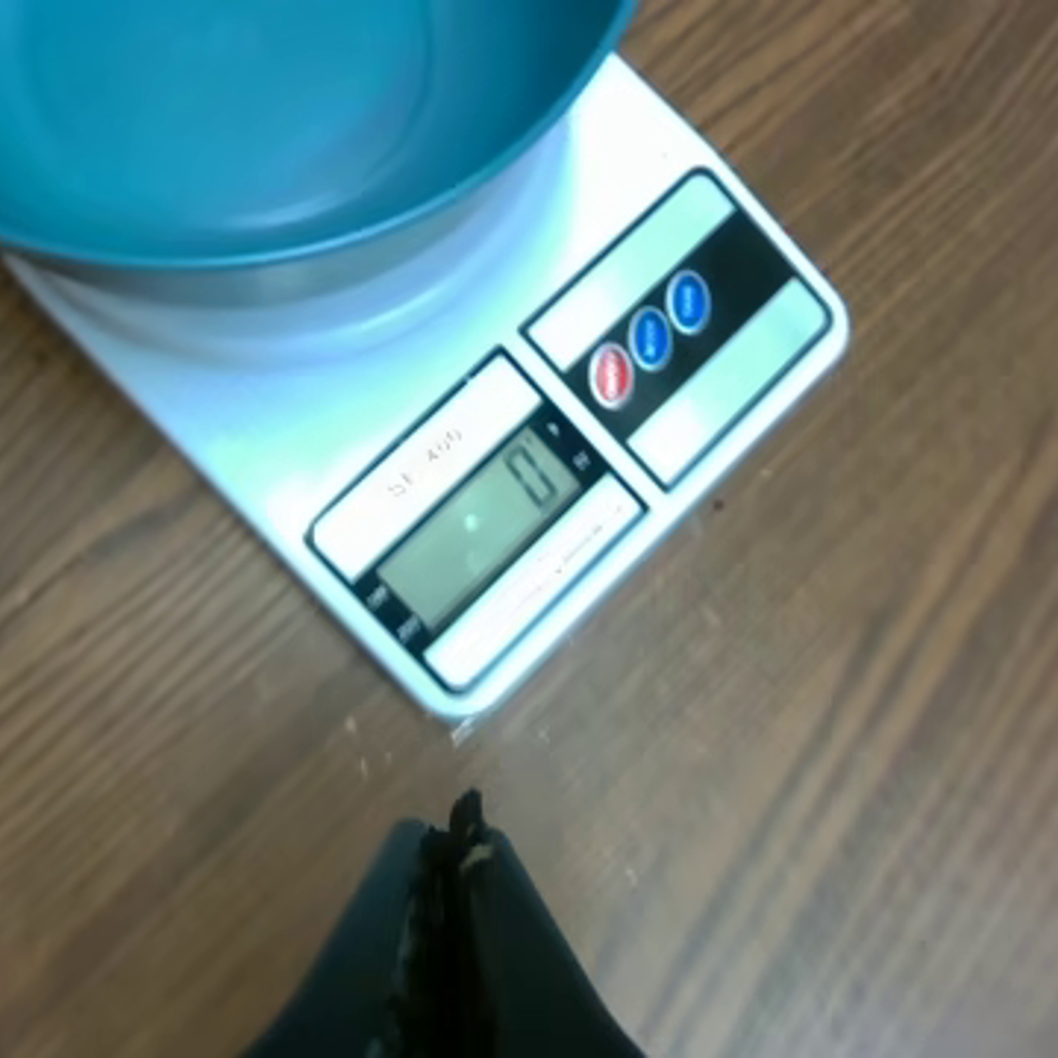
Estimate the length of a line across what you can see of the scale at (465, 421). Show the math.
Actual size ≈ 15.2 cm
Edges: (231, 502), (660, 96)
Size in the image = sqrt((660 - 231)^2 + (502 - 96)^2) = 591 px
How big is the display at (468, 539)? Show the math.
Actual size ≈ 5.2 cm
Edges: (403, 602), (556, 456)
Size in the image = sqrt((556 - 403)^2 + (602 - 456)^2) = 211 px
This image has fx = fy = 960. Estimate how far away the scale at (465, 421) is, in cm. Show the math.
Depth = focal length * actual size / size in the image = 960 * 15.2 / 591 = 24.7 cm
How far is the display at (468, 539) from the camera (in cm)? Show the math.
Depth = focal length * actual size / size in the image = 960 * 5.2 / 211 = 23.7 cm
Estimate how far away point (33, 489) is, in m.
0.242
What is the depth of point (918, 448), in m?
0.264
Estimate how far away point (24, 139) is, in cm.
20.6
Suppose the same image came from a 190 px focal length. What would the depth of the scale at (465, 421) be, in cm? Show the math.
Depth = focal length * actual size / size in the image = 190 * 15.2 / 591 = 4.9 cm
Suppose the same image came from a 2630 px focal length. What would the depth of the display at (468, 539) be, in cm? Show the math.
Depth = focal length * actual size / size in the image = 2630 * 5.2 / 211 = 64.8 cm
